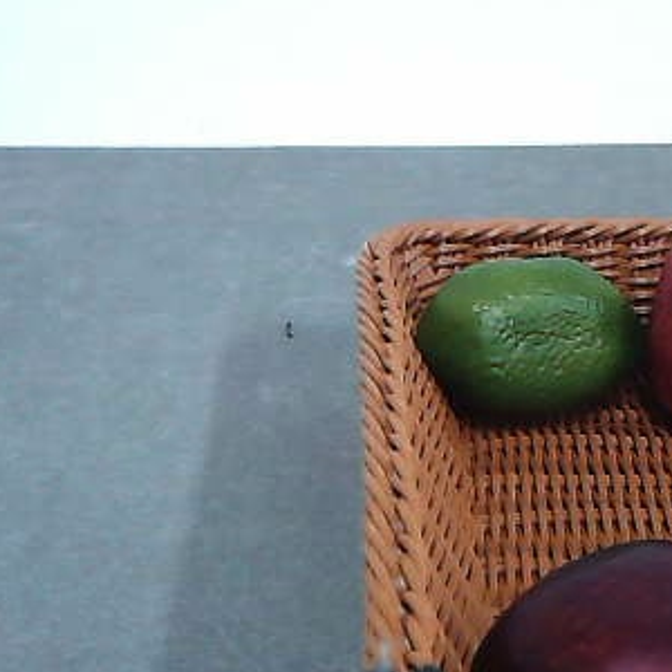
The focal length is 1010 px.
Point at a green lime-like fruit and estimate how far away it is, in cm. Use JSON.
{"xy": [520, 334], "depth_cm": 35.0}
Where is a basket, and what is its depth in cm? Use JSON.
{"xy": [476, 507], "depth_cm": 33.4}
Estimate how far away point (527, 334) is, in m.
0.350
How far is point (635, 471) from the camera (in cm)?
35.8
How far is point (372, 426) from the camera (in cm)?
27.9
